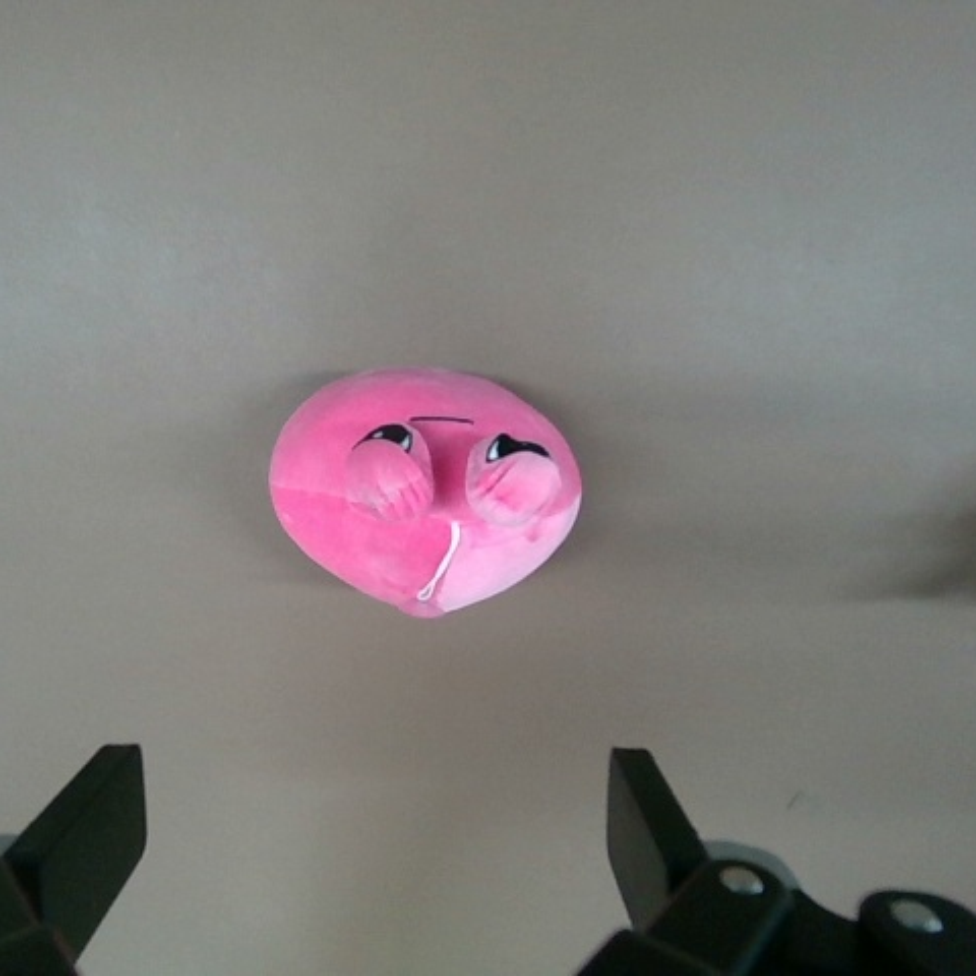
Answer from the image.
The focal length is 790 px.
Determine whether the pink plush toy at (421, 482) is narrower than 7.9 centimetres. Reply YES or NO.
NO
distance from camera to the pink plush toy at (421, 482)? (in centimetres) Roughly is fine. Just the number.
37
